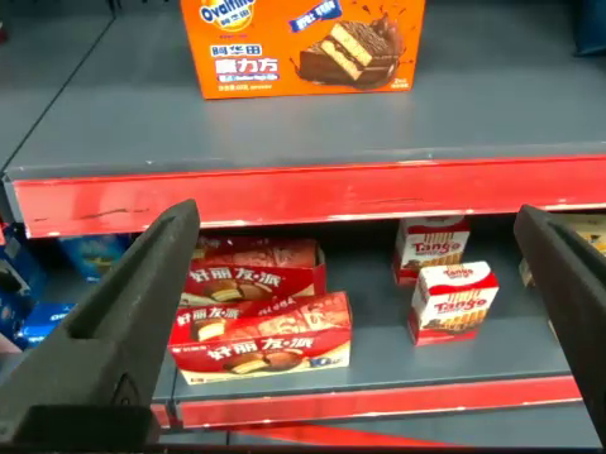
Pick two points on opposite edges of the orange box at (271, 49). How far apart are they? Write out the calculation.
True span ≈ 17.7 cm
Edges: (191, 49), (418, 49)
Span in the image = 418 - 191 = 227 px
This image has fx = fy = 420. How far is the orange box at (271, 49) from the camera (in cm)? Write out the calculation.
Distance from the camera = focal length * true span / span in the image = 420 * 17.7 / 227 = 32.7 cm
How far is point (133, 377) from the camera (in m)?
0.080
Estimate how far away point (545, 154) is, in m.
0.304
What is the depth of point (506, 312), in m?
0.679
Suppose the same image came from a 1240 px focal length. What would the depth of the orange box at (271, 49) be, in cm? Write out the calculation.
Distance from the camera = focal length * true span / span in the image = 1240 * 17.7 / 227 = 96.7 cm
